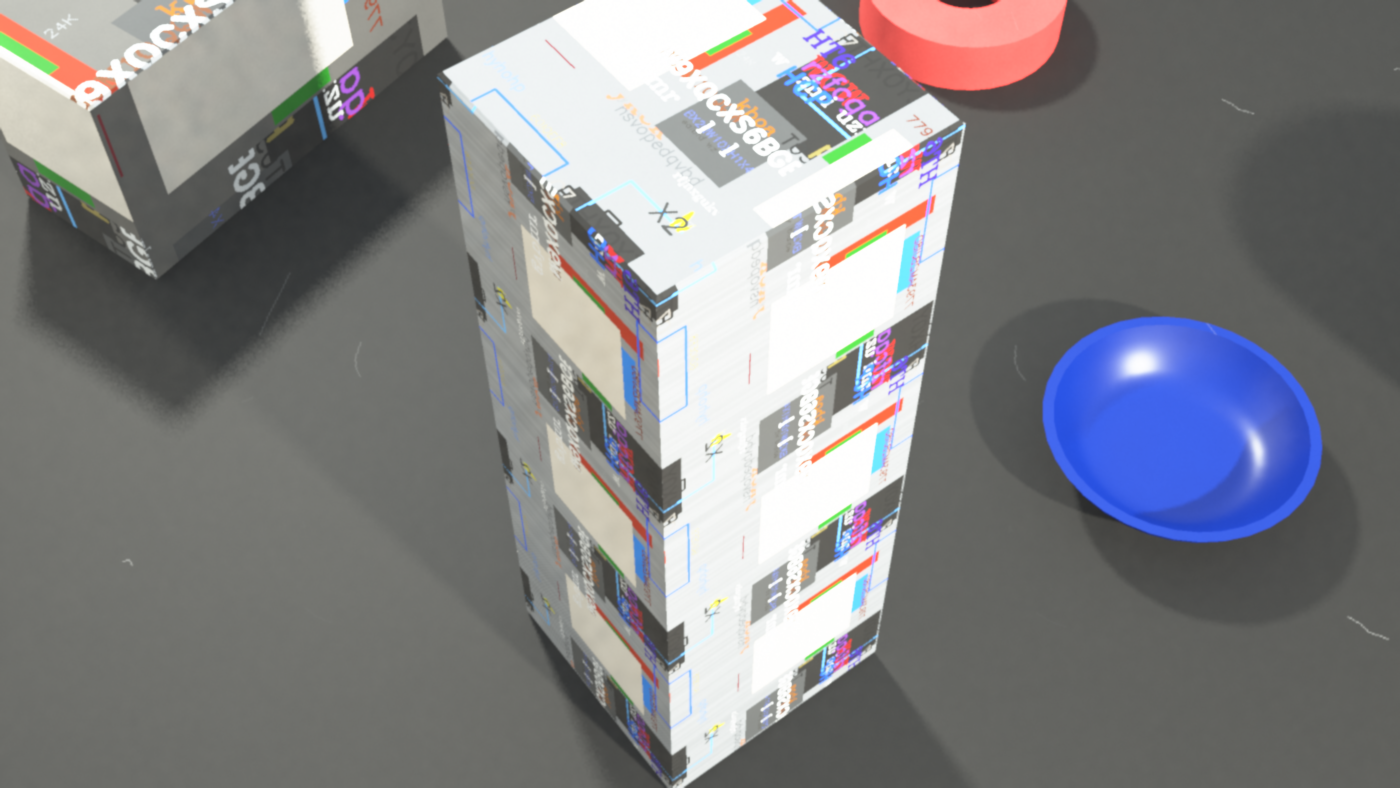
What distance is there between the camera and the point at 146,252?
522 mm

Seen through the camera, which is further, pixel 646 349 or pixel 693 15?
pixel 693 15

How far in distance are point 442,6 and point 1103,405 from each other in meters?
0.260

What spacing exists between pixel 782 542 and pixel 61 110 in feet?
0.837

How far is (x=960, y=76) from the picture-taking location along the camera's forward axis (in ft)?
1.893

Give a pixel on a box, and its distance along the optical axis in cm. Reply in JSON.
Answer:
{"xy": [702, 342], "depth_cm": 29.2}

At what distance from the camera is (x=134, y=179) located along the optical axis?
50.2 cm

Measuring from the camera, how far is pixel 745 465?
13.15 inches

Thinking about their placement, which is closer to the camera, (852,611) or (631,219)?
(631,219)

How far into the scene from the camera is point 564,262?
11.84 inches

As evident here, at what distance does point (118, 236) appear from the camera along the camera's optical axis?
52.6 cm

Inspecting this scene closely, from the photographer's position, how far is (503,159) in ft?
0.984

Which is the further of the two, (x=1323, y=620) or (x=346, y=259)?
(x=346, y=259)

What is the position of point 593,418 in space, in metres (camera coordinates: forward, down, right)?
(0.332, 0.005, -0.021)

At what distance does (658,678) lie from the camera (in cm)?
38.8

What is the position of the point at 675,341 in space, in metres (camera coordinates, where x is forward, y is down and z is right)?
(0.287, -0.009, -0.004)

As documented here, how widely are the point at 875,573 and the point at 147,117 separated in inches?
9.74

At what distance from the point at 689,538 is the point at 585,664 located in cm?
11.1
